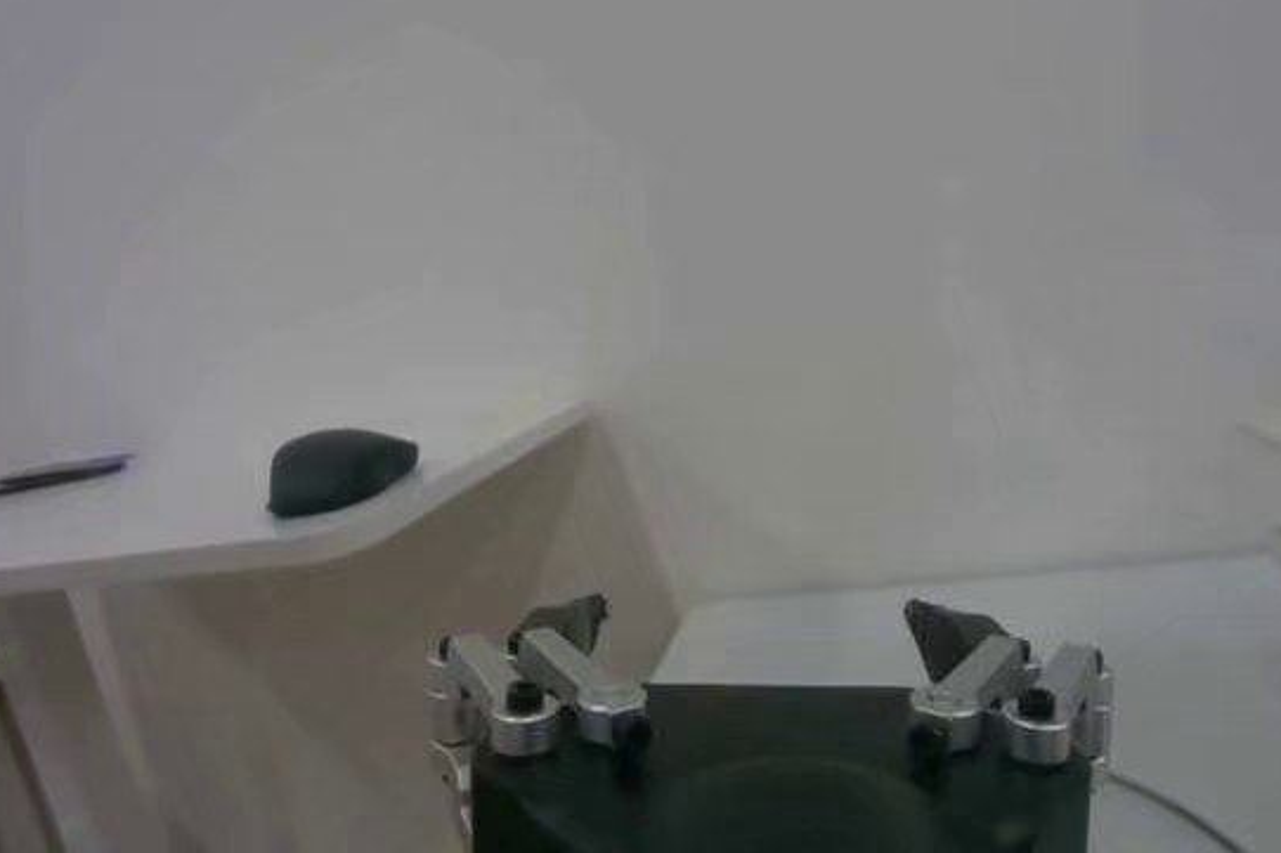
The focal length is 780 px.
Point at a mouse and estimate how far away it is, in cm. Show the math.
Position in the image: (339, 466)
Opposite edges: (270, 482), (416, 453)
Apparent size = √((416 - 270)² + (482 - 453)²) = 149 px
Physical size ≈ 8.6 cm
Distance = focal length · physical size / apparent size = 780 · 8.6 / 149 = 45.0 cm
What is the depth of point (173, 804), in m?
0.926
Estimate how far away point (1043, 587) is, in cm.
63.2
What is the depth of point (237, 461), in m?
0.773
